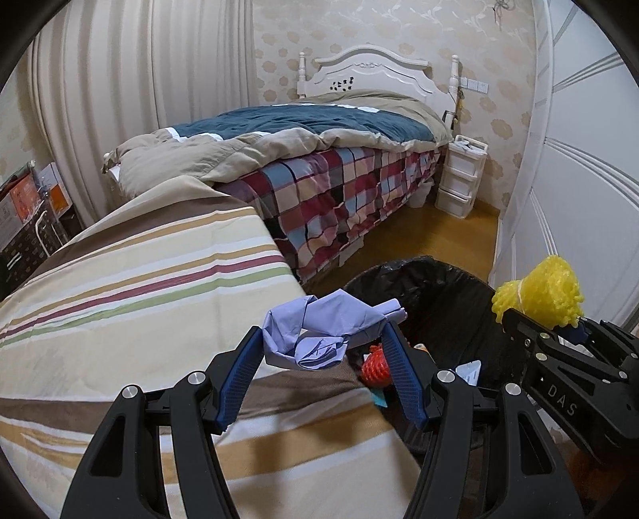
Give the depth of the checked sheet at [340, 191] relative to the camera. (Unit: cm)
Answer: 70.7 cm
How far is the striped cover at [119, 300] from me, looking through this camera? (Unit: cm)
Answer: 18.9 cm
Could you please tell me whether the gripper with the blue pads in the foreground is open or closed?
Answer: Partly closed, gripping something
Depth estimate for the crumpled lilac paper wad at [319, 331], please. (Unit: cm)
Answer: 10.7 cm
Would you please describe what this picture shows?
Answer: In a bedroom with two beds, a black gripper with blue pads holds a crumpled lilac item near a black-lined bin, while another black gripper at the right is beside a bunched yellow item.
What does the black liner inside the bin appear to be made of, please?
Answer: Thin plastic
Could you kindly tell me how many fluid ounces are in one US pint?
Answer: 16 fluid ounces
